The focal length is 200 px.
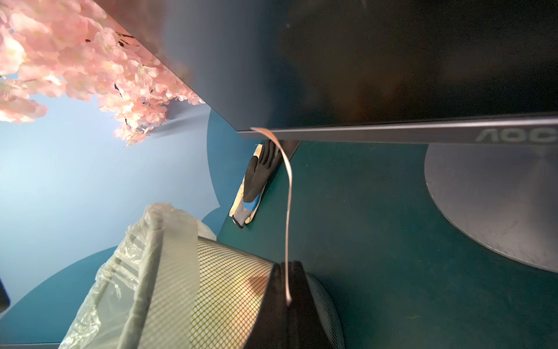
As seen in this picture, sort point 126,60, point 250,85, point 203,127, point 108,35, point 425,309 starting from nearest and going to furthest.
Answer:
point 250,85 < point 425,309 < point 108,35 < point 126,60 < point 203,127

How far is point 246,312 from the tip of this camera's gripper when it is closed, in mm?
129

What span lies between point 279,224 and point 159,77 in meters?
0.373

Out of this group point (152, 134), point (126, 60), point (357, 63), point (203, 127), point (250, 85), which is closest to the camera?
point (357, 63)

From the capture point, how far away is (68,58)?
26.4 cm

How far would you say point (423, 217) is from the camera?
0.856 feet

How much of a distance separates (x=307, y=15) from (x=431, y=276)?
289 mm

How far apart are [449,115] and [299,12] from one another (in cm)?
9.0

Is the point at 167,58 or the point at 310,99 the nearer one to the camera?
the point at 310,99

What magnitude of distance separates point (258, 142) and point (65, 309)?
0.725 metres

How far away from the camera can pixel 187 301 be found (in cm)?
14.7

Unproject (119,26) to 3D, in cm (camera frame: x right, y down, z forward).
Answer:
(-23.3, -18.4, 28.2)

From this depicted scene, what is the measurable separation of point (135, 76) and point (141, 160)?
34.6 centimetres

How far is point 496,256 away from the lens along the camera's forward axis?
0.201 meters

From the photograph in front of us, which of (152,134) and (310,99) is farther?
(152,134)

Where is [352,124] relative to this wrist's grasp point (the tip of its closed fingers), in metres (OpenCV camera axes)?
(0.055, -0.078, 0.053)

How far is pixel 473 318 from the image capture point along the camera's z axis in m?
0.196

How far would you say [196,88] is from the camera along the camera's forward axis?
0.913 feet

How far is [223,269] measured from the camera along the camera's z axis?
0.661 feet

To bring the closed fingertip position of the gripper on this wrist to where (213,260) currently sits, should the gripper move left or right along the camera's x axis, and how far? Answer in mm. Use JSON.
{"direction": "left", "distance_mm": 68}

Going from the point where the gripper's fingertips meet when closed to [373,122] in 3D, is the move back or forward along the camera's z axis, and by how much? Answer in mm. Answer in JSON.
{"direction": "forward", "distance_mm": 39}

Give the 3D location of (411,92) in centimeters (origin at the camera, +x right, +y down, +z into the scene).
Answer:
(6.8, -3.4, 10.0)

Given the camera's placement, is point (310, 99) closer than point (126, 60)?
Yes

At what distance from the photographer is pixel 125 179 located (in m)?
0.573

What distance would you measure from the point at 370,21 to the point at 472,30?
36mm

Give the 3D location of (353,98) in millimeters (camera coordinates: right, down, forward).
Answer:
(48, -39, 126)

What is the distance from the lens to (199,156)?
2.184ft
